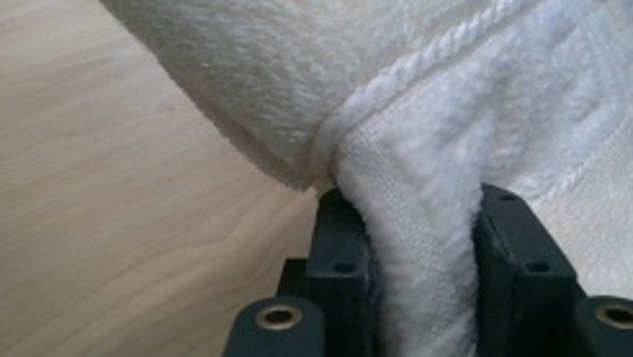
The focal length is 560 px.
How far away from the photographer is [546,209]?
105 mm

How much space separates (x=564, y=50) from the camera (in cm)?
10.6

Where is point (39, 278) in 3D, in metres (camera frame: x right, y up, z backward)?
(-0.121, -0.044, -0.254)

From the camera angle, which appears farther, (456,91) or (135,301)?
(135,301)

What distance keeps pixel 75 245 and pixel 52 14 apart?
0.202 m

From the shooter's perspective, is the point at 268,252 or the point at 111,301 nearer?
the point at 111,301

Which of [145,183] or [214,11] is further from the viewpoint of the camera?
[145,183]

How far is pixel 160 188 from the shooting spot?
0.296 meters

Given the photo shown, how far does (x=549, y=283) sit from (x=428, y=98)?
33 millimetres

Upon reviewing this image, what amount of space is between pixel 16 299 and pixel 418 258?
218mm

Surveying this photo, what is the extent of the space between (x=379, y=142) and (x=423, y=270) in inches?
0.83

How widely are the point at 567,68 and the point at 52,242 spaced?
24.1 centimetres

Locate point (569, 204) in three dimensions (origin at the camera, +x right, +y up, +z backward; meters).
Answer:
(0.050, -0.005, -0.107)

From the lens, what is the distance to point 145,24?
0.263 ft

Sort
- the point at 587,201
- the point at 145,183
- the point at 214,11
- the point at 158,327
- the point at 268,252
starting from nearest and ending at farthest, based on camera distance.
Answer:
the point at 214,11 < the point at 587,201 < the point at 158,327 < the point at 268,252 < the point at 145,183

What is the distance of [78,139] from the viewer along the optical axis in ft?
1.034

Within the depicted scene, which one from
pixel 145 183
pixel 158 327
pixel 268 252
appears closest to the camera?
pixel 158 327

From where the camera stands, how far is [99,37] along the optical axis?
0.383m

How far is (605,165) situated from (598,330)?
0.062 m

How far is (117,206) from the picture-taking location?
286 millimetres

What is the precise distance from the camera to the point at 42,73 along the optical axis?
35.2 cm

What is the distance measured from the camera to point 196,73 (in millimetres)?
82

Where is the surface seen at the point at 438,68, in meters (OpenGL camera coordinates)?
(0.019, 0.017, -0.087)
